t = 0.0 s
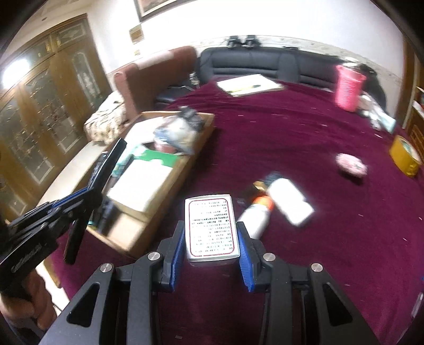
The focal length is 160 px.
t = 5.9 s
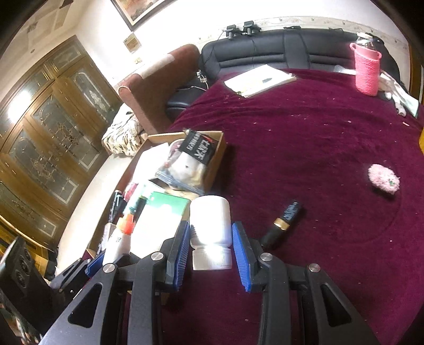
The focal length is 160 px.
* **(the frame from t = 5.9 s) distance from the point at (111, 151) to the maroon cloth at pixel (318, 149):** 277.4 cm
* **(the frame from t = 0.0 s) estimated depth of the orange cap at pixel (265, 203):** 19.5 cm
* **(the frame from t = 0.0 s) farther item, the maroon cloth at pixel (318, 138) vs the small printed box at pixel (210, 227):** the maroon cloth
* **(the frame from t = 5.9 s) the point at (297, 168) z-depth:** 22.7 cm
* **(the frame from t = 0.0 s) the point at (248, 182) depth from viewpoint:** 24.3 cm
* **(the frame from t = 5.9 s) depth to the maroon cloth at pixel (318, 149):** 22.8 cm
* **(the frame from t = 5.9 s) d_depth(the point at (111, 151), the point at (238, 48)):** 126.5 cm
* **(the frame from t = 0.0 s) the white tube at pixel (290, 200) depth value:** 18.0 cm
